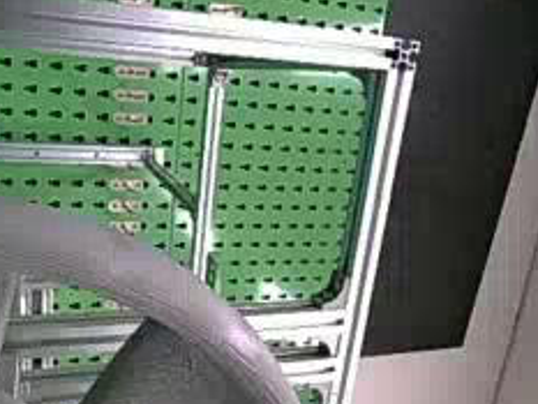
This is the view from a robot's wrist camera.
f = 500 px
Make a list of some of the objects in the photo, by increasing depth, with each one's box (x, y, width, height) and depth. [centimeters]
aluminum profile frame: [192, 67, 37, 212], 68.1 cm
green pegboard: [212, 72, 153, 230], 124.6 cm

